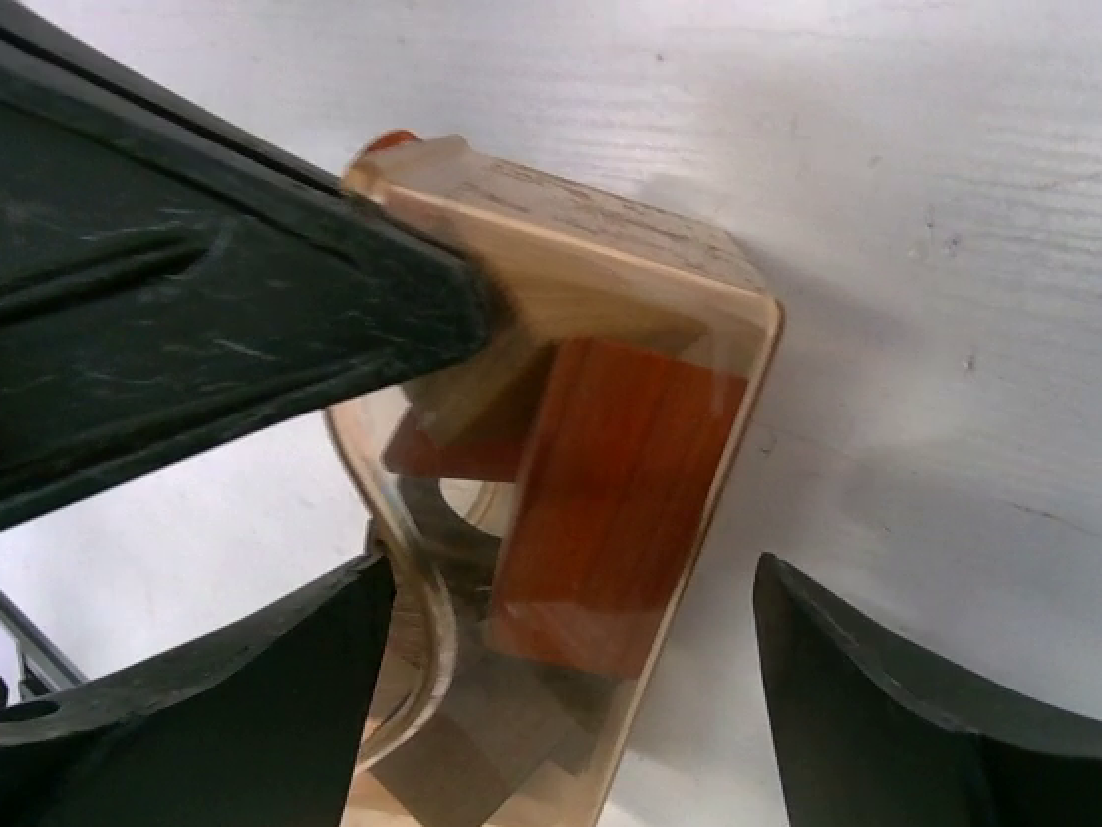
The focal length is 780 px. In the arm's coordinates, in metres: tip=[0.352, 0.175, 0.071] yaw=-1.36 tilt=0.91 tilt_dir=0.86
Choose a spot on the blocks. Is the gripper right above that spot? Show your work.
Blocks: pixel (564, 499)
Where the gripper would land: (571, 576)
Gap right in the picture ≈ 0.012 m
Gap up in the picture ≈ 0.020 m
Picture right, in the arm's axes = (cos(yaw), sin(yaw)) = (cos(-1.36), sin(-1.36)) = (0.209, -0.978)
Picture up, in the arm's axes = (-sin(yaw), cos(yaw)) = (0.978, 0.209)
Move = gap right · picture right + gap up · picture up = 0.012 · (0.209, -0.978) + 0.020 · (0.978, 0.209) = (0.022, -0.008) m
Target = tip + move = (0.352, 0.175) + (0.022, -0.008) = (0.374, 0.167) m
Length of the move = √(0.022² + (-0.008)²) = 0.023 m
Lined up (within 0.02 m)? 0.023 ≥ 0.02, so no
